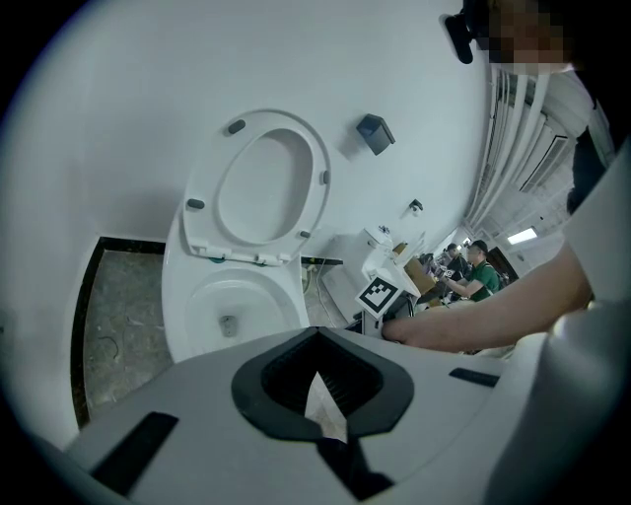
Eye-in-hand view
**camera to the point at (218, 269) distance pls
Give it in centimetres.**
Close to 38.3 centimetres.

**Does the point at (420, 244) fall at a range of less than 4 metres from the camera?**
yes

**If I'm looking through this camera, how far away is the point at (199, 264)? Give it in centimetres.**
Approximately 34.9 centimetres.

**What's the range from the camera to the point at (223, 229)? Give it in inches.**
Somewhere near 13.6 inches.

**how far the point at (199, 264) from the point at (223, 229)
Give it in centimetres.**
About 12.3 centimetres, straight-line.

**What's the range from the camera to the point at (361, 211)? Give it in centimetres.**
Approximately 115.2 centimetres.

